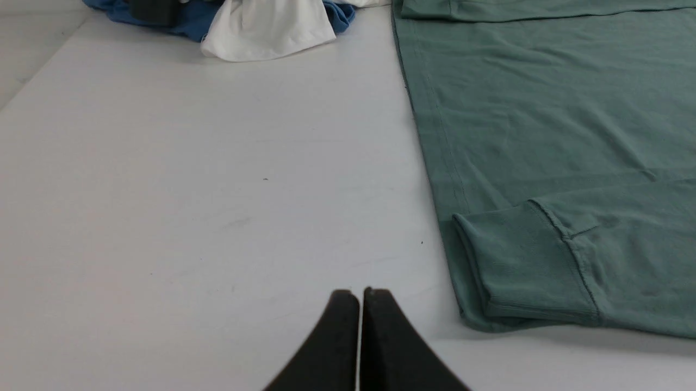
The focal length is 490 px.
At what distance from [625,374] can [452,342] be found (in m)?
0.08

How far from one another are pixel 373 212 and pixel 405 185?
37 mm

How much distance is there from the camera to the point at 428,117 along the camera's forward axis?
41.8 centimetres

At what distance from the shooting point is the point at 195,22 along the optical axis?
56.2 cm

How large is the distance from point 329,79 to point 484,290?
289 millimetres

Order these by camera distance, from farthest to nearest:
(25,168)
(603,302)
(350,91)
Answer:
1. (350,91)
2. (25,168)
3. (603,302)

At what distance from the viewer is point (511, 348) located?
24.9 centimetres

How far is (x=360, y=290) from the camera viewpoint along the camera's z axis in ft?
0.92

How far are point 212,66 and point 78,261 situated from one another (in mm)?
273

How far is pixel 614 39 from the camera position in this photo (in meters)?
0.51

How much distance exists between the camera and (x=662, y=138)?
1.238 ft

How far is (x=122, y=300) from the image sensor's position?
0.921 feet

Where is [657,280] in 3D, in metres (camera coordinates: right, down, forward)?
(0.172, 0.044, 0.277)

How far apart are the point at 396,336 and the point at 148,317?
0.22 m

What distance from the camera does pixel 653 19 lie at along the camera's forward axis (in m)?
0.55

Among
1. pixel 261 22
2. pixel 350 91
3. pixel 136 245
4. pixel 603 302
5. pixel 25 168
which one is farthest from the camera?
pixel 261 22

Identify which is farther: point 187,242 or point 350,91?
point 350,91

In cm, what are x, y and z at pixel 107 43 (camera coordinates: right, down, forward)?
(-27.6, -18.0, 56.2)

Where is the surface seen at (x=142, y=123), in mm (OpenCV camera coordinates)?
(-181, -69, 429)

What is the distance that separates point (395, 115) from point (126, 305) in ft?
0.84

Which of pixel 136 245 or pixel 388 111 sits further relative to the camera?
pixel 388 111

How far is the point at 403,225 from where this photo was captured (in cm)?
32.0

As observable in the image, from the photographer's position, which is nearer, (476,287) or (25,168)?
(476,287)
